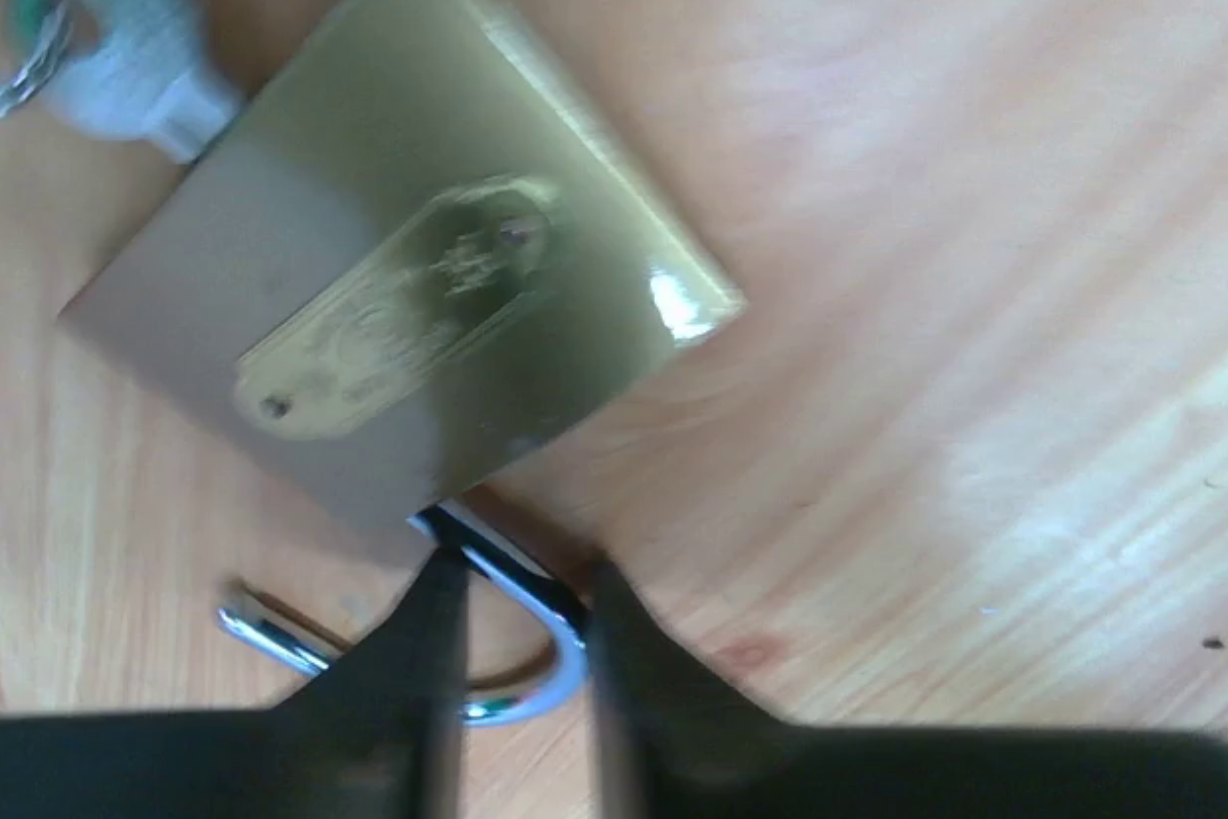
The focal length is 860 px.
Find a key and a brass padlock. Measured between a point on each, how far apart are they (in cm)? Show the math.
Key: pixel (139, 88), depth ≈ 9.1 cm
Brass padlock: pixel (412, 275), depth ≈ 9.9 cm
Gap in the image plane ≈ 3.4 cm
Depth gap = 9.9 - 9.1 = 0.8 cm
Total distance = √(gap in the image plane² + depth gap²) = √(3.4² + 0.8²) = 3.5 cm
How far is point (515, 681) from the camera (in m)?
0.17
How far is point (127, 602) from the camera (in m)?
0.16
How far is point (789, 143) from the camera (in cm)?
9.7
